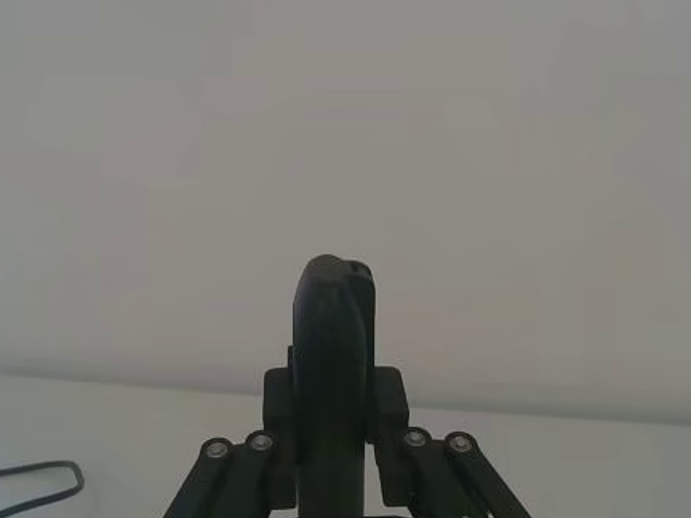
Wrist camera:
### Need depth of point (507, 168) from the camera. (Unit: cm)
about 42.4 centimetres

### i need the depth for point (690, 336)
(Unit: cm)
about 43.6 centimetres

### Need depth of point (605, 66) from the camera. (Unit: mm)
about 379 millimetres

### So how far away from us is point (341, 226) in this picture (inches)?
about 19.0 inches

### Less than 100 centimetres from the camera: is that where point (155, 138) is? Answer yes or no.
yes

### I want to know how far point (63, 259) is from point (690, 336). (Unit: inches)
about 21.0 inches

